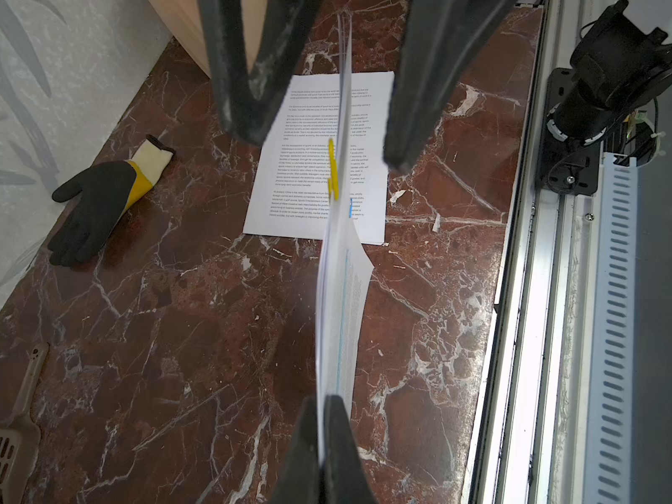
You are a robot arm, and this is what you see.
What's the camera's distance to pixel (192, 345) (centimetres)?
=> 38.5 centimetres
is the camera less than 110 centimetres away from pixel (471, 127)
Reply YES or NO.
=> YES
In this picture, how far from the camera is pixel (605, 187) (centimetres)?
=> 39.5 centimetres
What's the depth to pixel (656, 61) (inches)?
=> 11.5 inches
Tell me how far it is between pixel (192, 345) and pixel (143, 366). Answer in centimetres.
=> 7.3 centimetres
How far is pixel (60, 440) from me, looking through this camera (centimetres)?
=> 36.3 centimetres
